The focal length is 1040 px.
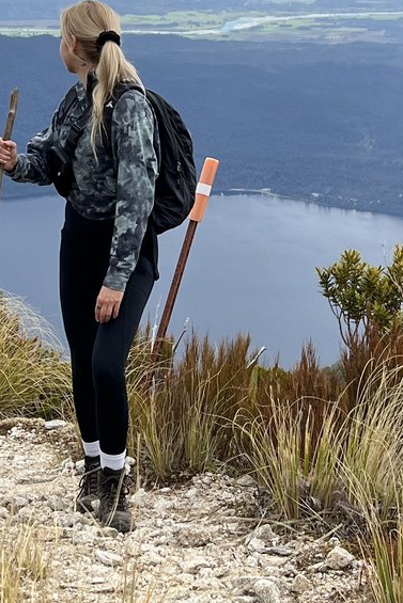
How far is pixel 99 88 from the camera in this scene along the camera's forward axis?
3334 mm

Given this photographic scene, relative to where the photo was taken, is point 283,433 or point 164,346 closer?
point 283,433

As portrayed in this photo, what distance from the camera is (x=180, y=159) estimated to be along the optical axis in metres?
3.55

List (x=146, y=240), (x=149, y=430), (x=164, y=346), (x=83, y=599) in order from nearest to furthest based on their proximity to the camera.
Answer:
(x=83, y=599), (x=146, y=240), (x=149, y=430), (x=164, y=346)

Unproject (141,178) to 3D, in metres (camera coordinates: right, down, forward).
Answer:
(-0.19, -0.39, 3.31)

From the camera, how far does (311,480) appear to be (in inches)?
145

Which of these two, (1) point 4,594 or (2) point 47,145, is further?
(2) point 47,145

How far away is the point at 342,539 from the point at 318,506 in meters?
0.18

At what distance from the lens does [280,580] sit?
10.6 ft

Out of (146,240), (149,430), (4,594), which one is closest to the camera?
(4,594)

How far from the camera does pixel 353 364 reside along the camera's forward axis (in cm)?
459

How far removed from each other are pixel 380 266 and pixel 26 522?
171 inches

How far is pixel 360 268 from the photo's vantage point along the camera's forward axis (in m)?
7.33

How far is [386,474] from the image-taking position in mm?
3630

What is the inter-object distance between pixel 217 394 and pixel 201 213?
1.21 metres

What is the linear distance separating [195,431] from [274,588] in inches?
51.8

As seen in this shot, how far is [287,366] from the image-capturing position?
6918 mm

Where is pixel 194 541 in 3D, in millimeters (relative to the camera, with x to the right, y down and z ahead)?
(-26, 806, 3573)

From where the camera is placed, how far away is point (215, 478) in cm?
422

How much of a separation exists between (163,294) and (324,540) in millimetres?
2533

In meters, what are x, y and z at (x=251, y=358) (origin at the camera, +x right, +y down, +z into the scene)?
(0.24, 0.26, 4.92)

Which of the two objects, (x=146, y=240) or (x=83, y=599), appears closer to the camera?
(x=83, y=599)

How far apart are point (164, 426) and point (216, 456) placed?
254 mm
